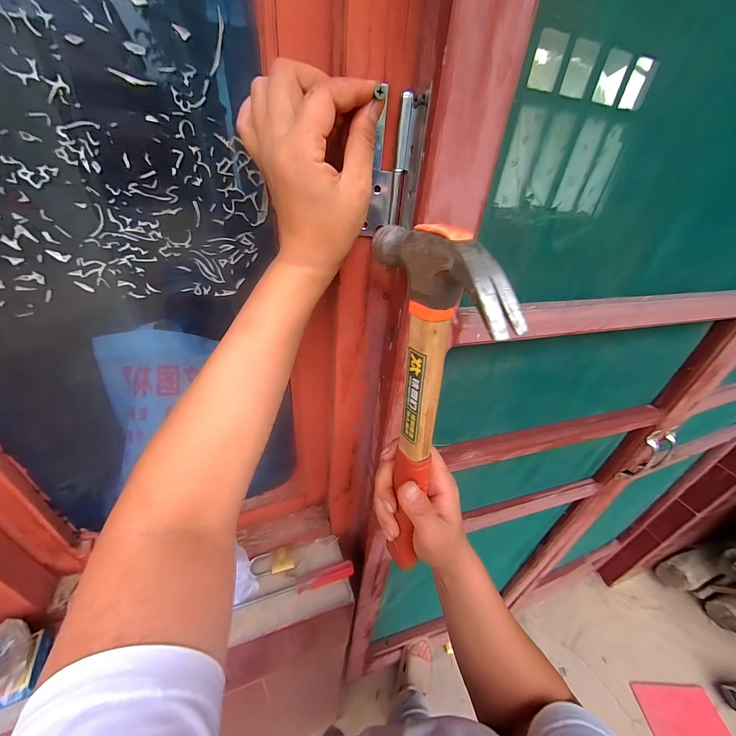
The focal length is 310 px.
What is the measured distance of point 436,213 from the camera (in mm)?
222

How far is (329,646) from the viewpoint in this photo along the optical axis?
106.2 centimetres

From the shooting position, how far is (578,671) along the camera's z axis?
4.230ft

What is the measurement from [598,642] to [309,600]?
1.577 meters

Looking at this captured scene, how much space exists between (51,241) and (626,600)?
2.176m

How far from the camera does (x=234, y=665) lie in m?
0.899

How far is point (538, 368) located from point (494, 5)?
0.344 meters

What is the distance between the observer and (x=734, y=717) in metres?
1.177

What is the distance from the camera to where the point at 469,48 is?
173 mm

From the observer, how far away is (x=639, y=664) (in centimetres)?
128.8

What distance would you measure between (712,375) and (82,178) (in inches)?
33.66

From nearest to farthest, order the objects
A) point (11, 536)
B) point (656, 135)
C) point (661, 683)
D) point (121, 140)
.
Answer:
point (121, 140) < point (11, 536) < point (656, 135) < point (661, 683)

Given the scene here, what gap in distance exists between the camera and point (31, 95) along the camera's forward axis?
19.7 centimetres

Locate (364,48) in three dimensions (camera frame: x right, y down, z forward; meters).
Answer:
(-0.002, -0.203, 0.199)

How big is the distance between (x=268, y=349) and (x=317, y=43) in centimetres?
21.5

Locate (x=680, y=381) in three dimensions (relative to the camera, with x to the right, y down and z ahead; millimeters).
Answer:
(536, 24, 537)

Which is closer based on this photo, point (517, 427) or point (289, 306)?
point (289, 306)

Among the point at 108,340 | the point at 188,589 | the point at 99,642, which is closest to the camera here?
the point at 99,642

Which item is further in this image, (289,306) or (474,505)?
(474,505)

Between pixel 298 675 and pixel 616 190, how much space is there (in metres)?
1.525

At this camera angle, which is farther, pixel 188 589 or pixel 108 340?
pixel 108 340

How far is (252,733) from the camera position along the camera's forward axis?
2.807 feet

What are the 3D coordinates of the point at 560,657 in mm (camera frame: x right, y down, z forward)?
(820, 1233, 1334)
